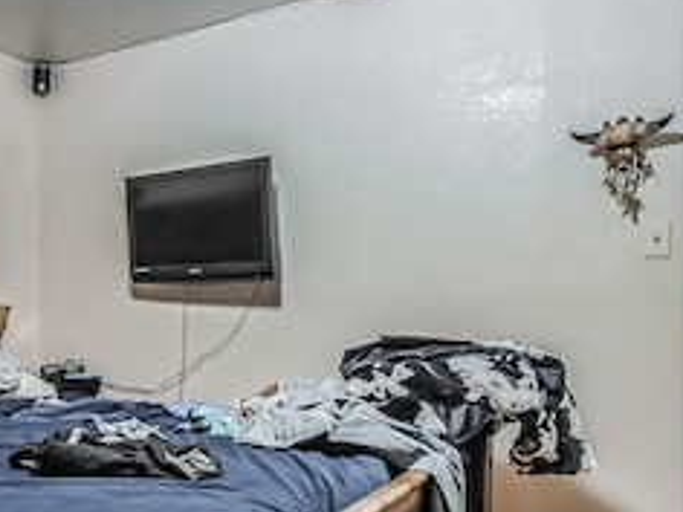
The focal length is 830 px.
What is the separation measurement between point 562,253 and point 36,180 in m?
2.43

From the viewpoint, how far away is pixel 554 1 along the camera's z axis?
10.0ft

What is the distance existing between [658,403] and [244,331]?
4.79 ft

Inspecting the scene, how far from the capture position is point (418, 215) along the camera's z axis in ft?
10.5

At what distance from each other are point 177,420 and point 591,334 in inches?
56.1

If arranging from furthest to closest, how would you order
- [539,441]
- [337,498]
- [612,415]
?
[612,415] > [539,441] > [337,498]

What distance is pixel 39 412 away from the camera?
235 cm

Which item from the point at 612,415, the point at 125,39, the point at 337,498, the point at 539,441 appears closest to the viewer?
the point at 337,498

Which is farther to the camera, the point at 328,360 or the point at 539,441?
the point at 328,360

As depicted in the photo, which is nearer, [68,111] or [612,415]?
[612,415]

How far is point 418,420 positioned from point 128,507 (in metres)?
1.01

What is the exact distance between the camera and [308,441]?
1.89 metres

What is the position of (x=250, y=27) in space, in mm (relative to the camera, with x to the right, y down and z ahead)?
(-400, -943, 3522)

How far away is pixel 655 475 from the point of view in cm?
287

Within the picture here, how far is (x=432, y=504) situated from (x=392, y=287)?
1.30 meters

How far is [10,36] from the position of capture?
354 centimetres

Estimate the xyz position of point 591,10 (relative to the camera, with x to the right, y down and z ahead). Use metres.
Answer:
(0.74, -0.78, 3.02)

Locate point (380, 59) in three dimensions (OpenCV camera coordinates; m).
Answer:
(0.11, -0.72, 3.28)

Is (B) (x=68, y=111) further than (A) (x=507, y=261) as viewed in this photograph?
Yes

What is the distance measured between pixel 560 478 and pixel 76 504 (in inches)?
80.1

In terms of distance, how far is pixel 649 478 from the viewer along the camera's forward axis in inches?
113

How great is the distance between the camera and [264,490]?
4.83 feet

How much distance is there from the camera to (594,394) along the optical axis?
2937 millimetres
